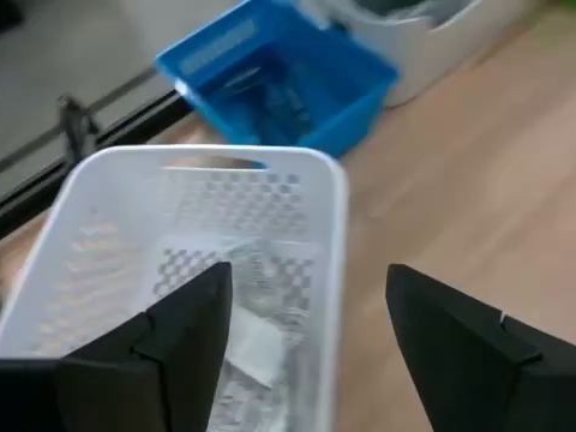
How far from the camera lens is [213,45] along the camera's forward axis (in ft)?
1.020

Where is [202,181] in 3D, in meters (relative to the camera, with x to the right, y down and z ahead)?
(-0.050, -0.020, 0.222)

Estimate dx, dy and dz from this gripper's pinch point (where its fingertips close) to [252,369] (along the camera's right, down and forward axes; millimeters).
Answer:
(-25, 63, 100)

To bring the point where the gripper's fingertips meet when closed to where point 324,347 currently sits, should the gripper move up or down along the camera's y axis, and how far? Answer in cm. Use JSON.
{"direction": "down", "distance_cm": 2.9}

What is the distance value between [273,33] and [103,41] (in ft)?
6.469

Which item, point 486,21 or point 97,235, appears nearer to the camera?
point 97,235

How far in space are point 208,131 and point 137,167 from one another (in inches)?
4.60

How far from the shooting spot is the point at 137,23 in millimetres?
1949

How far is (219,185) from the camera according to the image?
0.729 feet

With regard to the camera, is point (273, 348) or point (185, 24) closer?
point (273, 348)

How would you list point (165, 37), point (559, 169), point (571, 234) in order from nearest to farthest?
point (571, 234) < point (559, 169) < point (165, 37)

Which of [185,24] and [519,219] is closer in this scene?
[519,219]

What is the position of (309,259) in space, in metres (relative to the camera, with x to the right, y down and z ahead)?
(0.013, 0.028, 0.252)

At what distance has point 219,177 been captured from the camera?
215 millimetres

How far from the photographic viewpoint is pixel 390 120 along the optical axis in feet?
0.992

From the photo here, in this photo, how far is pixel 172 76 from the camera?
0.923ft

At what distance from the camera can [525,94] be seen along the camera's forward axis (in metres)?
0.296

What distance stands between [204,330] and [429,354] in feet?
0.158

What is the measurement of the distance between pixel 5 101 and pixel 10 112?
98mm

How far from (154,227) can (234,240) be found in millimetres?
55

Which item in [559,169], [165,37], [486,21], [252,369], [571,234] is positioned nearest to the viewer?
[252,369]

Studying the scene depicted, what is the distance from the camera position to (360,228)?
0.262 m

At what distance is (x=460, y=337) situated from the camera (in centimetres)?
7.2

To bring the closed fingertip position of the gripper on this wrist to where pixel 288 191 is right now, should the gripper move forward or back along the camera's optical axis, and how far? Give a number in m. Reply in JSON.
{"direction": "forward", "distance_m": 0.107}

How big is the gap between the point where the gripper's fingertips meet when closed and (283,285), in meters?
0.134

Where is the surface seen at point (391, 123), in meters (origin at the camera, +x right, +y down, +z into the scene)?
(0.079, -0.071, 0.302)

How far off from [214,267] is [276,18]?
272mm
